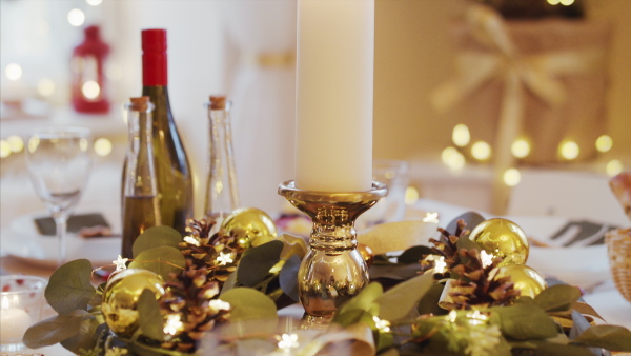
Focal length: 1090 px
Taking the gold candle holder at (331, 248) as the reference, the red lantern at (89, 74) is farther away by 2.18 m.
Taking the point at (249, 275) as the reference, the wine glass at (59, 173) is farther away by 0.35 m.
The point at (551, 63) lies at roughly 2.84 m from the camera.
The point at (32, 94) appears at a camera distance of 3.11 m.
In this image, the depth of the point at (179, 93) is roughly 3.25 m.
In the real scene, the wine glass at (59, 173) and the red lantern at (89, 74) are separated by 1.82 m, point to point.
